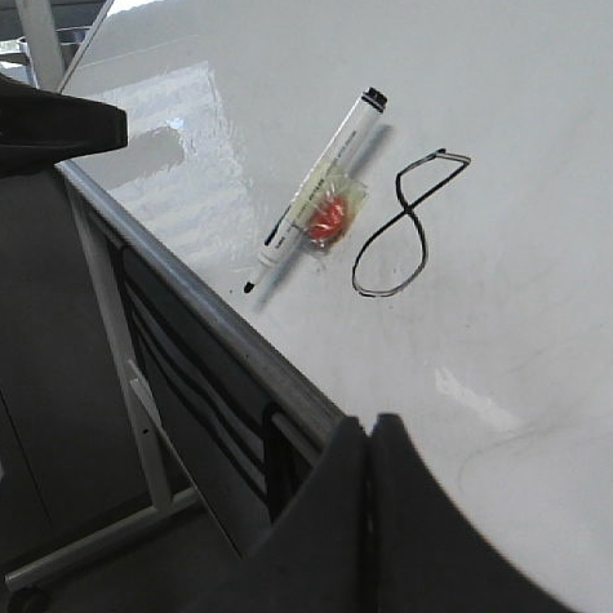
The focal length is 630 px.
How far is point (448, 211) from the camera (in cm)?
31.5
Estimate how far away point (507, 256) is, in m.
0.283
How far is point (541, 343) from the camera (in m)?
0.257
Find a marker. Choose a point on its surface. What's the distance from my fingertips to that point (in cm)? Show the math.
Where the fingertips would meet: at (371, 461), depth ≈ 11.7 cm
Marker: at (358, 123), depth ≈ 35.1 cm
Ahead = object depth − fingertip depth = 35.1 − 11.7 = 23.4 cm
Right of the fingertips ≈ -0.6 cm
Down from the fingertips ≈ -12.4 cm
Total distance = √(ahead² + right² + down²) = √(23.4² + (-0.6)² + (-12.4)²) = 26.5 cm
